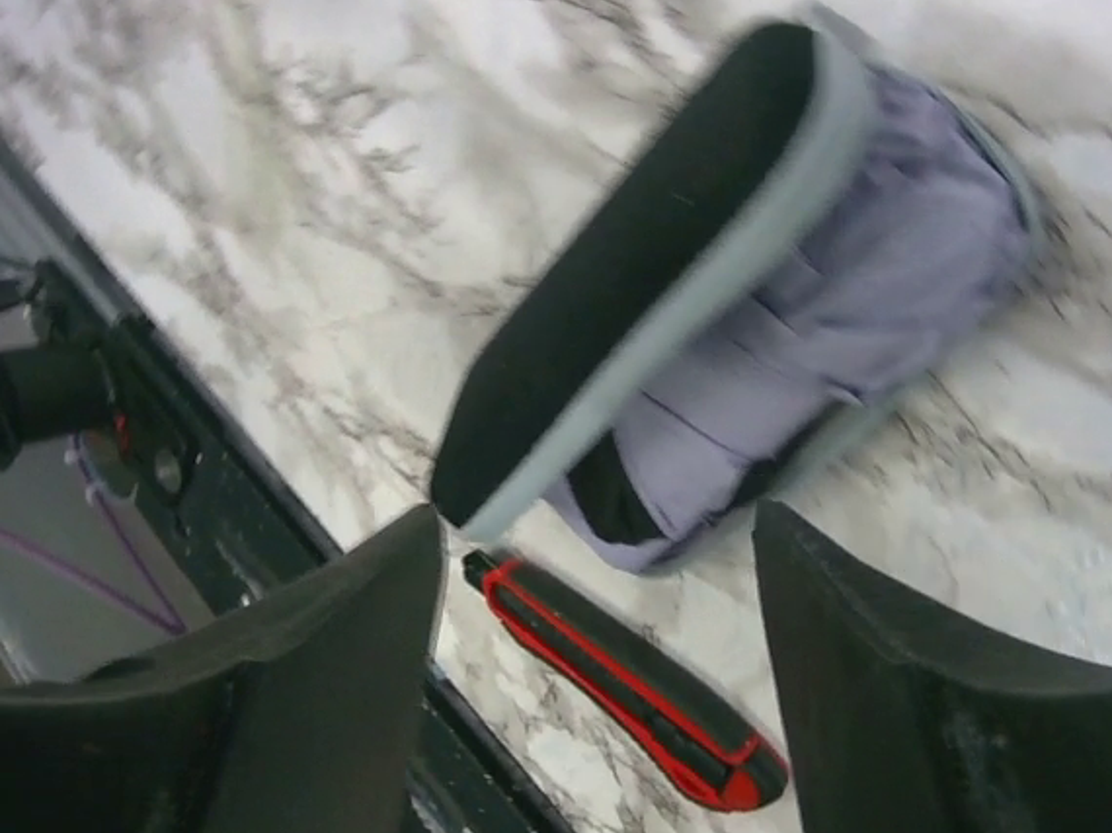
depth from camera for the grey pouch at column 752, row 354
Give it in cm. 20 centimetres
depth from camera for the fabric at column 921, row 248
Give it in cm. 17 centimetres
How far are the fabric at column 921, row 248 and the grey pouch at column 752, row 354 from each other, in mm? 47 millimetres
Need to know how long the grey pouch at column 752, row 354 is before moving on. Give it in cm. 16 centimetres
